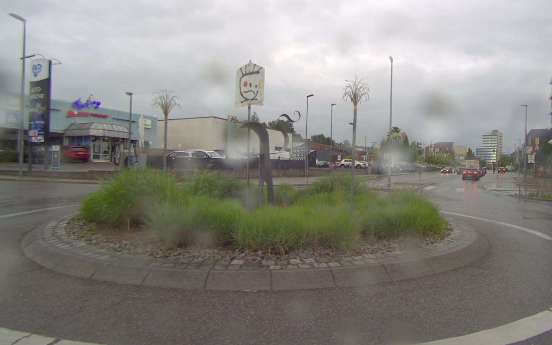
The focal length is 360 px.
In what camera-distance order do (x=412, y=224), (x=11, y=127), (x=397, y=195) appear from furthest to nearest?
1. (x=11, y=127)
2. (x=397, y=195)
3. (x=412, y=224)

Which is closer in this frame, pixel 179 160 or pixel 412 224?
pixel 412 224

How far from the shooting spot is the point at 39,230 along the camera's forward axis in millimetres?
6714

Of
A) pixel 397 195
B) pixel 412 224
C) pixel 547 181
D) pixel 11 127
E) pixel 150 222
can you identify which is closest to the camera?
pixel 150 222

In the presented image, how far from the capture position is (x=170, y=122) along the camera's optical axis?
53733 millimetres

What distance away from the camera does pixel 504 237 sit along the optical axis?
708 cm

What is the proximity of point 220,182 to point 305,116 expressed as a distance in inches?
1103

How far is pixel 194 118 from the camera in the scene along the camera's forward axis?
168 ft

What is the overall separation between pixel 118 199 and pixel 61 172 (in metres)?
16.0

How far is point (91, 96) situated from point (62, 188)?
27.5 m

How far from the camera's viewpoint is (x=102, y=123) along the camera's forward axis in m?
35.3

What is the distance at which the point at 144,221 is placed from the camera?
19.1 feet

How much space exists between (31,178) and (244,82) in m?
14.3

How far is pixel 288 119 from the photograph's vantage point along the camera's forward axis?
10322 millimetres

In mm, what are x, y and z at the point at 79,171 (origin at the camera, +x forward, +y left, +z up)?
(20625, 11115, 73)

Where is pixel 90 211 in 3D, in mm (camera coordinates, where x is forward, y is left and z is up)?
(7522, 3831, -769)

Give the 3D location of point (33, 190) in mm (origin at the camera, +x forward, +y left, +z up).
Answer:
(14374, 9505, -653)

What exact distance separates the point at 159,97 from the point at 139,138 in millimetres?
35915

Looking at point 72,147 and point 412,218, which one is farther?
point 72,147

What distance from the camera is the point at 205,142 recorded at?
5005cm

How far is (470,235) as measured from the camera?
641cm

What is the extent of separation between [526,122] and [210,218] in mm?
19731

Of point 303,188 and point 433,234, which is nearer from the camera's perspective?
point 433,234
